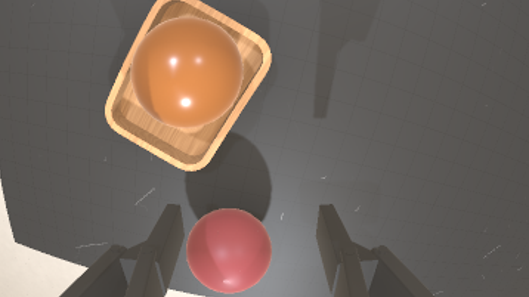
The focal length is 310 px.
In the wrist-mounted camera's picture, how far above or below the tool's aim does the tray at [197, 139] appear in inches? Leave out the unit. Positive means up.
1.2

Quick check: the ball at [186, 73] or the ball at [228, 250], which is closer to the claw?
ball at [228, 250]

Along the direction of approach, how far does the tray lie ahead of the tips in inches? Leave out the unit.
1.8

